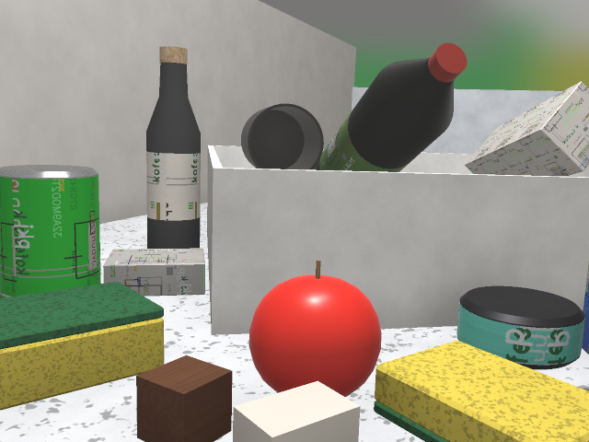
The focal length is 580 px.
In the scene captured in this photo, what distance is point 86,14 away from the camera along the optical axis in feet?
2.64

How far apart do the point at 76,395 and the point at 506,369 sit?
23.4 centimetres

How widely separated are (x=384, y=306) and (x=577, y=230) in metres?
0.17

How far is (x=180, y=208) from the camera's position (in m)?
0.66

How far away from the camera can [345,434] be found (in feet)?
0.85

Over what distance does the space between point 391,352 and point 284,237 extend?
0.11 metres

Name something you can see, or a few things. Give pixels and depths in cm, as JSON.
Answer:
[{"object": "box", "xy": [157, 271], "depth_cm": 50.9}, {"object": "bottle", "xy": [398, 114], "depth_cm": 54.5}, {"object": "can", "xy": [522, 325], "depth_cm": 36.4}]

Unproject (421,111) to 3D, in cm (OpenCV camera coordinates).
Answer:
(11.9, -10.2, 53.6)

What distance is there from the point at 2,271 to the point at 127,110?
0.49m

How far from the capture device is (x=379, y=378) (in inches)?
12.01

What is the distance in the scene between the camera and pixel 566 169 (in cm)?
62.2

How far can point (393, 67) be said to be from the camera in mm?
558

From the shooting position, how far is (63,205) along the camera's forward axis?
44.5 cm

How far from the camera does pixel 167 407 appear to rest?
0.27 metres

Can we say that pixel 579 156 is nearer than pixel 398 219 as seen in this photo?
No

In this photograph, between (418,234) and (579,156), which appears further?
(579,156)

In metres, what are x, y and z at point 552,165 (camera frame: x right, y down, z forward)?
(0.291, -0.063, 0.636)
